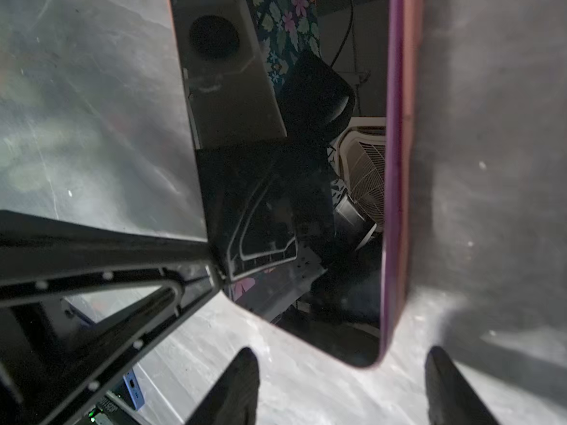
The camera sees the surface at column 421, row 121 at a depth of 7.3 cm.
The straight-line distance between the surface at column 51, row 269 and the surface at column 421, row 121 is 10.8 cm.
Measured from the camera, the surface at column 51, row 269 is 10.5 cm away.
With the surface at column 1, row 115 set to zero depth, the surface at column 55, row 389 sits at -14.4 cm.
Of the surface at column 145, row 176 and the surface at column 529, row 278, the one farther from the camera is the surface at column 145, row 176.
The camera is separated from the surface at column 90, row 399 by 11.8 cm.
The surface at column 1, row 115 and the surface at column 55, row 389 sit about 22.9 cm from each other.
